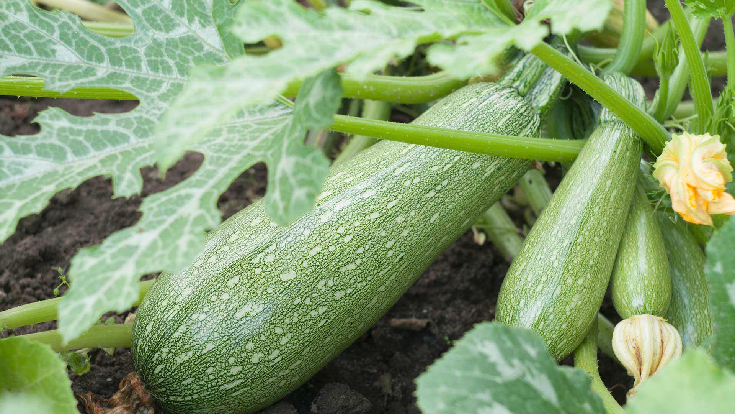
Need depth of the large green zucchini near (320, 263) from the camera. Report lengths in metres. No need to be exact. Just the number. 0.52
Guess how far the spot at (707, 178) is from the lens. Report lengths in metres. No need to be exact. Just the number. 0.50
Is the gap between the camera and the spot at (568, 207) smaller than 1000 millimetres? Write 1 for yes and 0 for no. 1
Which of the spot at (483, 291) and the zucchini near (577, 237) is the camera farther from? spot at (483, 291)
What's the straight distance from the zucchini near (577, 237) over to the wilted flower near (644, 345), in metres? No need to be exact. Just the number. 0.07
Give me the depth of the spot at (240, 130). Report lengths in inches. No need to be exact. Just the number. 19
